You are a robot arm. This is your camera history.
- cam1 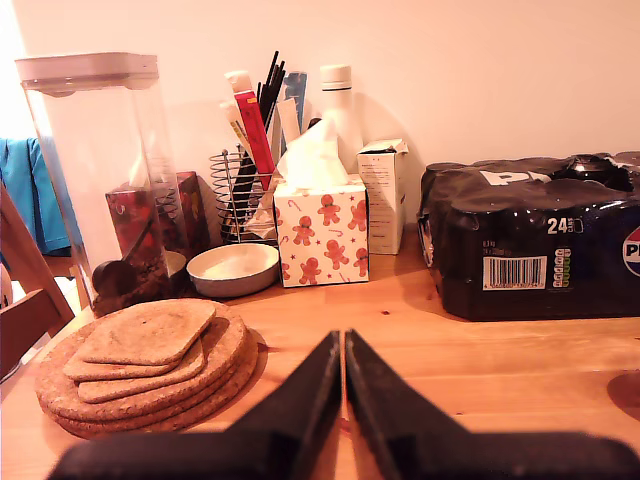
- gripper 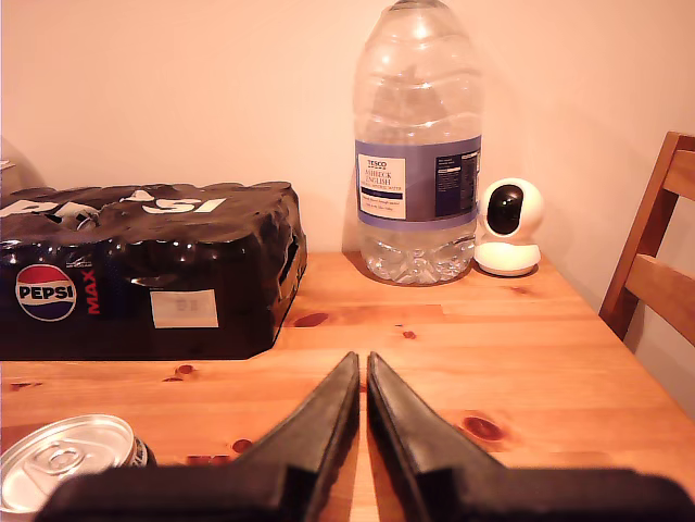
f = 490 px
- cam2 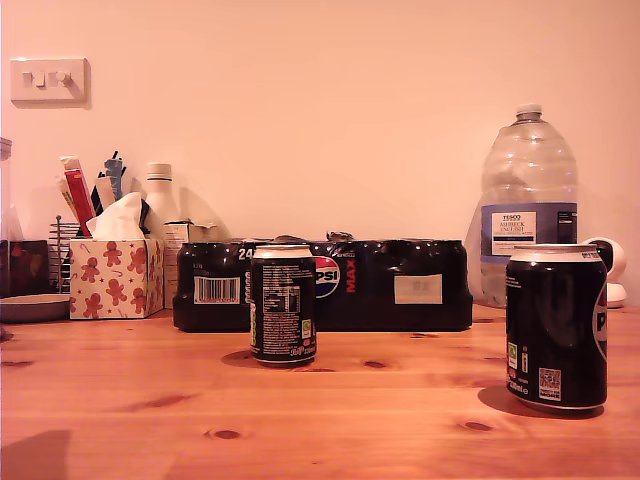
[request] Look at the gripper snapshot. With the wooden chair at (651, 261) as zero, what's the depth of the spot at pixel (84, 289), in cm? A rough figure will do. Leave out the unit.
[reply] -13
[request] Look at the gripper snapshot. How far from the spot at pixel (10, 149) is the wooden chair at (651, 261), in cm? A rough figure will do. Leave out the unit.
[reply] 86
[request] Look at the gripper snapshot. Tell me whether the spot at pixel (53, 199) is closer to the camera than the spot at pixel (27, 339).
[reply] no
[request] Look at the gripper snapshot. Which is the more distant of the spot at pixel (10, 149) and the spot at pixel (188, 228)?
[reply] spot at pixel (10, 149)
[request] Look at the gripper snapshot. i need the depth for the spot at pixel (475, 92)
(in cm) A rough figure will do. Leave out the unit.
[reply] 56
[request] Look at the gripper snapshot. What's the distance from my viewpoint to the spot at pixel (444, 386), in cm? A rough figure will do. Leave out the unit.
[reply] 41
